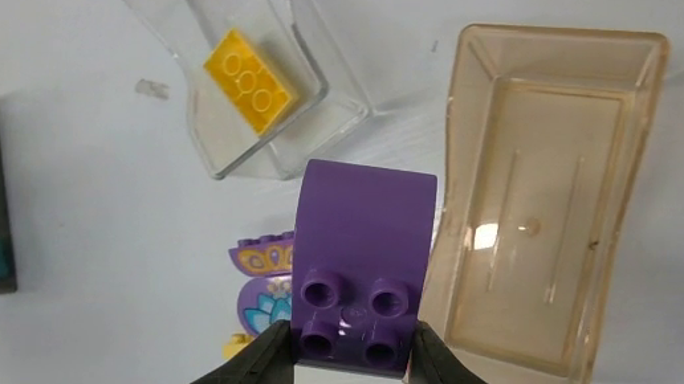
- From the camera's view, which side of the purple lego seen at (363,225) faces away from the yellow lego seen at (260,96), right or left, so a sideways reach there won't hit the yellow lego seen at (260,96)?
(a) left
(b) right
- b
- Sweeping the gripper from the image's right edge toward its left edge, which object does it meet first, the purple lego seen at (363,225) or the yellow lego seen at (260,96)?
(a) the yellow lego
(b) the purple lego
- b
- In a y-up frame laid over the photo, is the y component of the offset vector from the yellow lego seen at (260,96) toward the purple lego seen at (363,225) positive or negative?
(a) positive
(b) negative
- b
